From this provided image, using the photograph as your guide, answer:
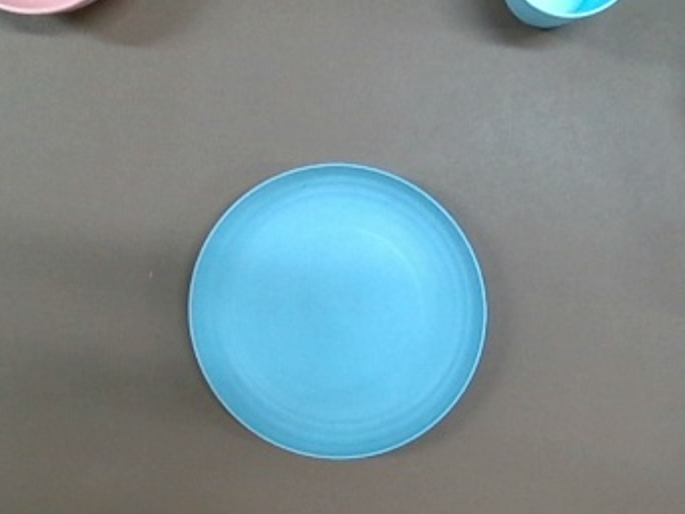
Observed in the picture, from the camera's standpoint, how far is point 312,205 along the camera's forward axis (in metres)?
0.526

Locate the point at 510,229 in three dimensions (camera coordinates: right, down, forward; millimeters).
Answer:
(114, -18, 526)

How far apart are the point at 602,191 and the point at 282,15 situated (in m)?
0.240

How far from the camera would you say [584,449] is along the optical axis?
0.533 m

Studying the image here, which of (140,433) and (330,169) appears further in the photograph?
(140,433)

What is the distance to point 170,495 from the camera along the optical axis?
21.91 inches

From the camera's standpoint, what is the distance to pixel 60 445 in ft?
1.834

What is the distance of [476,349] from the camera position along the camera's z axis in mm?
518

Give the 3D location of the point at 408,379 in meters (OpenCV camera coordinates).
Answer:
(0.046, 0.085, 0.531)

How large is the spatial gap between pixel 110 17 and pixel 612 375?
415 millimetres

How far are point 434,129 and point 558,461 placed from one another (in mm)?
248

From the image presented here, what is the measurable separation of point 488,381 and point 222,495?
0.689ft

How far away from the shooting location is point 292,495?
1.807 ft

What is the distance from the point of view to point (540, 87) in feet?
1.696

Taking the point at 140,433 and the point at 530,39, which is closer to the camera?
the point at 530,39

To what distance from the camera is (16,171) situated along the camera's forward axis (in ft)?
1.787

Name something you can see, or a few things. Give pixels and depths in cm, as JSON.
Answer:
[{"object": "blue plate", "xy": [340, 313], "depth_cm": 53.2}]
